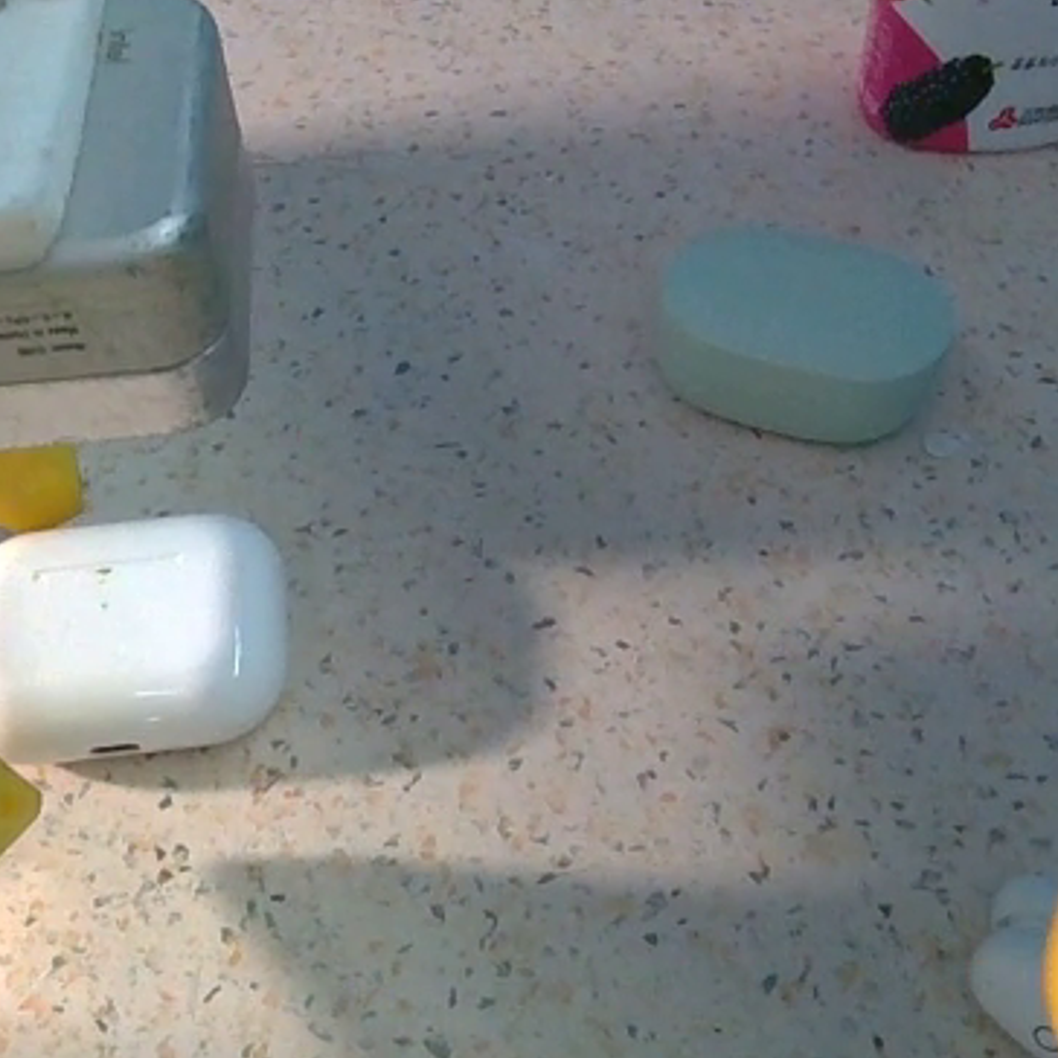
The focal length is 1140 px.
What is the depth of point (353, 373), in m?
0.257
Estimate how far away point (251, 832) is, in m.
0.195
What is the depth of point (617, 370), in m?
0.254
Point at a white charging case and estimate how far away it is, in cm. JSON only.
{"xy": [106, 637], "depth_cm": 19.5}
